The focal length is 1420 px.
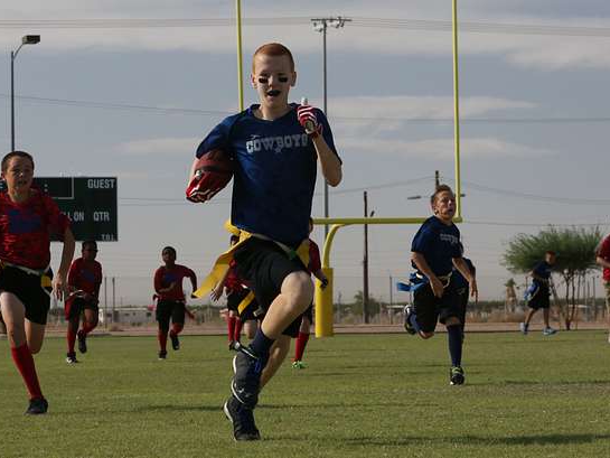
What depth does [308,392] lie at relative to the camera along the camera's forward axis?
12586 mm

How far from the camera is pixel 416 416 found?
944cm

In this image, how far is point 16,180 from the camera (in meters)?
10.3

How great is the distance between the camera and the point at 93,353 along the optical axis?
25.4 meters

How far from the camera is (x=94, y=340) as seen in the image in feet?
116

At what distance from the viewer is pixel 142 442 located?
7.89 meters

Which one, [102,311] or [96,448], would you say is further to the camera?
[102,311]

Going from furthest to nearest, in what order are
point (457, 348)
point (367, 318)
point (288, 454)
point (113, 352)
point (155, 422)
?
1. point (367, 318)
2. point (113, 352)
3. point (457, 348)
4. point (155, 422)
5. point (288, 454)

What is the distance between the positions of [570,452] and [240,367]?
1828mm

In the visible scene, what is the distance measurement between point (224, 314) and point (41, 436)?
12.7 metres

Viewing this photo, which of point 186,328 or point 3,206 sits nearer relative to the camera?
point 3,206

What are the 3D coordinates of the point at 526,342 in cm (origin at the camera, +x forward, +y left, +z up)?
(2739, -428, -218)

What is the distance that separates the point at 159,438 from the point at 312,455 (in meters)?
1.39

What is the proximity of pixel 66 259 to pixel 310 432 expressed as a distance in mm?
2861

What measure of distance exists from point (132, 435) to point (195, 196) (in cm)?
157

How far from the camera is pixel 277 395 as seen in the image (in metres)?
12.0

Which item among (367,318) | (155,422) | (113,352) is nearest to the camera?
(155,422)

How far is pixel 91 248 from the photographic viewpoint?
72.5ft

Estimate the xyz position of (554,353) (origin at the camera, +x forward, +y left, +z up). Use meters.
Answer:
(20.96, -3.69, -1.83)

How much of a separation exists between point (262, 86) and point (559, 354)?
13481mm

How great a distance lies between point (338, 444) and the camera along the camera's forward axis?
24.9 ft

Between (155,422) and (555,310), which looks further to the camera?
(555,310)

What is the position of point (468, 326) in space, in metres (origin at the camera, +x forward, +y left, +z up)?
(48.55, -5.59, -3.33)
